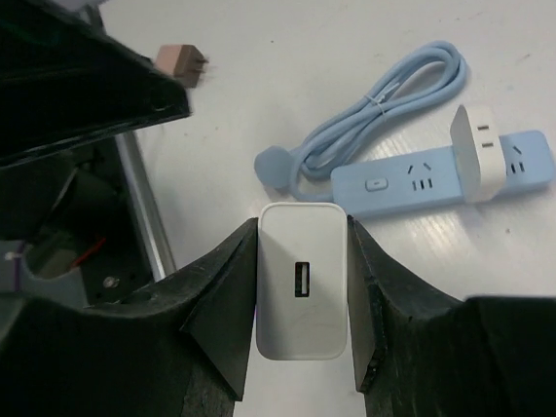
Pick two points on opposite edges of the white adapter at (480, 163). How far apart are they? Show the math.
Real size ≈ 6.7 cm
Endpoints: (469, 107), (488, 200)
Size in pixels = √((488 − 469)² + (200 − 107)²) = 95 px
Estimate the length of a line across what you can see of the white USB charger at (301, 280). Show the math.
Real size ≈ 5.3 cm
Endpoints: (301, 204), (301, 359)
Size in pixels = 359 − 204 = 155 px
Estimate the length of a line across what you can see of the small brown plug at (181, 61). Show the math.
Real size ≈ 5.3 cm
Endpoints: (160, 46), (200, 74)
Size in pixels = √((200 − 160)² + (74 − 46)²) = 49 px
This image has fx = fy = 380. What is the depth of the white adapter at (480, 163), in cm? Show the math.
Distance from the camera = focal length × real size / size in pixels = 380 × 6.7 / 95 = 26.8 cm
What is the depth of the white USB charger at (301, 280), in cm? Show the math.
Distance from the camera = focal length × real size / size in pixels = 380 × 5.3 / 155 = 13.0 cm
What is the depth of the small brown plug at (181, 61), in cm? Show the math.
Distance from the camera = focal length × real size / size in pixels = 380 × 5.3 / 49 = 41.1 cm
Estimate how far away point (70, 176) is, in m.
0.324
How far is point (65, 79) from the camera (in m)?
0.128
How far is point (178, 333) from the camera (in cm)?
6.3
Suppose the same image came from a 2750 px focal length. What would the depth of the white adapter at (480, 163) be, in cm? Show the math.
Distance from the camera = focal length × real size / size in pixels = 2750 × 6.7 / 95 = 193.9 cm
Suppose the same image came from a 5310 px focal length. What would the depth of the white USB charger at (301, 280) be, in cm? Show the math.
Distance from the camera = focal length × real size / size in pixels = 5310 × 5.3 / 155 = 181.6 cm
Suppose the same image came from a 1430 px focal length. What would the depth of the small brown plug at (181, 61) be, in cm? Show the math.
Distance from the camera = focal length × real size / size in pixels = 1430 × 5.3 / 49 = 154.7 cm
